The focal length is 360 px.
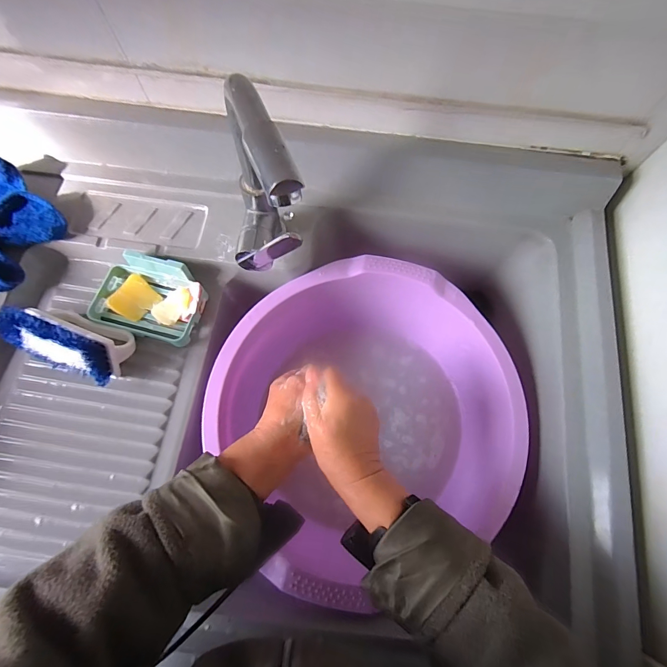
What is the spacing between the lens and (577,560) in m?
0.402

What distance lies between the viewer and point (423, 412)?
0.613m

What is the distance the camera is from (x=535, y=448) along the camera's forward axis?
0.501 meters

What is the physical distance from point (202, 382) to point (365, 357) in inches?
11.05

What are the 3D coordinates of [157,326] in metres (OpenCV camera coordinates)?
(-0.241, -0.007, 0.507)

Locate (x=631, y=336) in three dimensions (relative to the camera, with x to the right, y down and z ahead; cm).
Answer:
(42.1, 0.6, 50.5)

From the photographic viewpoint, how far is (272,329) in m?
0.546

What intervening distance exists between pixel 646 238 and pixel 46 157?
89.4 cm

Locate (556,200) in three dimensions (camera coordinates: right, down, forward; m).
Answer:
(0.345, -0.203, 0.568)

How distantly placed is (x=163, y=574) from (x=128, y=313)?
1.182 ft

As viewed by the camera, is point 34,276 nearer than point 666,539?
No

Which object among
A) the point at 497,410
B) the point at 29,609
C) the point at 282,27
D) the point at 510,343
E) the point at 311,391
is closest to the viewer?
the point at 29,609

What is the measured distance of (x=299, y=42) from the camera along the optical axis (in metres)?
0.439

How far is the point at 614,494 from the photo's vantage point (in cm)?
42.5

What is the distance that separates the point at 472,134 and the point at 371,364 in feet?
1.232

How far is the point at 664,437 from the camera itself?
0.429 meters

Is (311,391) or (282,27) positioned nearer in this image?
(311,391)

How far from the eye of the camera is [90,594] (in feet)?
0.801

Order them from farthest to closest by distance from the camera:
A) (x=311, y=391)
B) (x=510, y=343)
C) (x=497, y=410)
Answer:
(x=510, y=343) > (x=497, y=410) > (x=311, y=391)

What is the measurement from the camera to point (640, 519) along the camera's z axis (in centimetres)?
44.0

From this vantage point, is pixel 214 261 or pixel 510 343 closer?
pixel 214 261

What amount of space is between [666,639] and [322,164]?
2.342 ft

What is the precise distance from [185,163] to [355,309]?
0.343 metres
